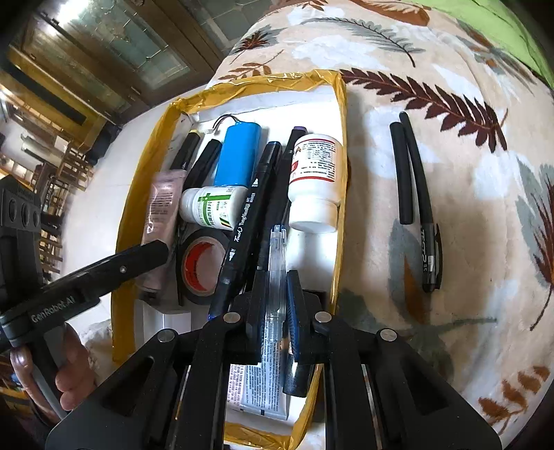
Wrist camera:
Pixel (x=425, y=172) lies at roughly 12.8 cm from the camera.
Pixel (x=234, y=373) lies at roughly 12.9 cm from the camera.
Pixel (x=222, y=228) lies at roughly 15.2 cm from the camera.
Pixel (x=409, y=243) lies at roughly 12.3 cm from the camera.
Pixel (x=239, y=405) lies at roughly 12.5 cm from the camera.
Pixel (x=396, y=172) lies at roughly 13.7 cm from the camera.
